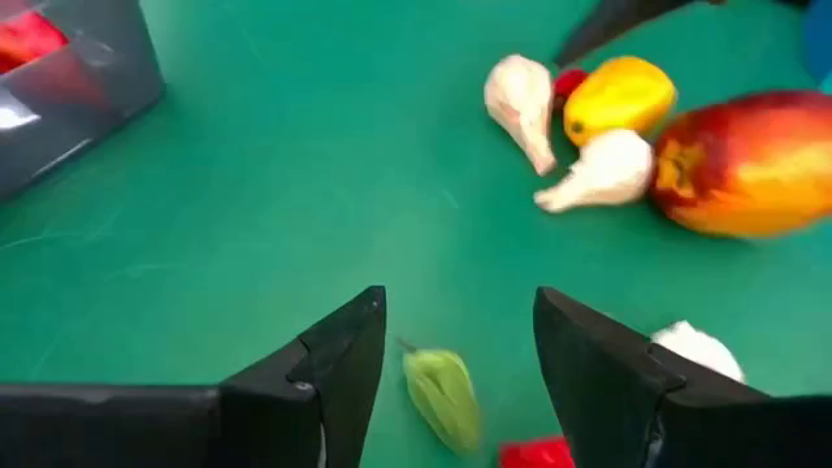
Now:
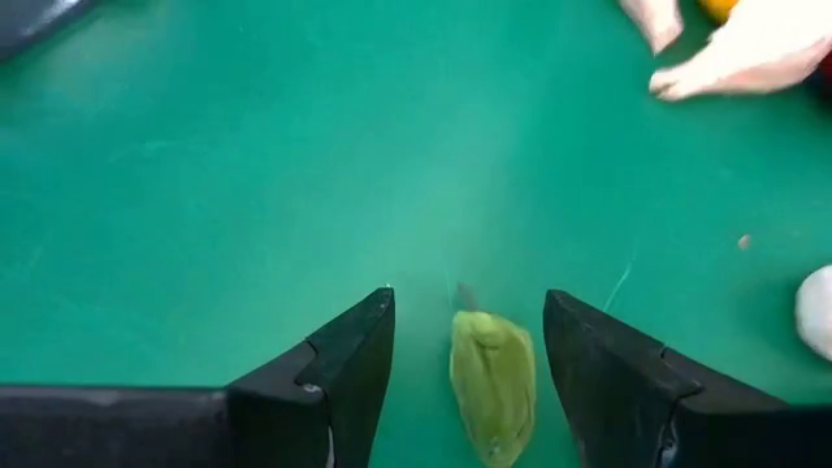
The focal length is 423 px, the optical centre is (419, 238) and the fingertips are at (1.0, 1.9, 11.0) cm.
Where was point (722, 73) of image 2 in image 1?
[582, 195]
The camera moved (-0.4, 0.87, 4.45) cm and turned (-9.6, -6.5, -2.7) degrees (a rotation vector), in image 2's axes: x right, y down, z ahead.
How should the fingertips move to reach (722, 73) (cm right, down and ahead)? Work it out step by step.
Match in image 1: (582, 195)
Lens distortion: small
Corrected for the turn = (582, 195) rotated by (9.6, 6.5, 2.7) degrees = (650, 127)
Shift in x = 650 - 722 = -72 px
Pixels from centre = 650 - 419 = 231 px
Depth = (focal length * move right - pixels from centre * move ahead) / shift = (423 * (-0.4) - 231 * 4.45) / (-72) = (-169.2 - 1027.95) / (-72) = -1197.15 / (-72) = 16.6 cm
Right of the camera ≈ 12.0 cm
Down from the camera ≈ -6.6 cm
Offset = (right, down, depth) - fingertips = (12.0, -6.6, 16.6) - (1.0, 1.9, 11.0) = (11.0, -8.5, 5.6) cm
Would closing now pinch that exact spot? no
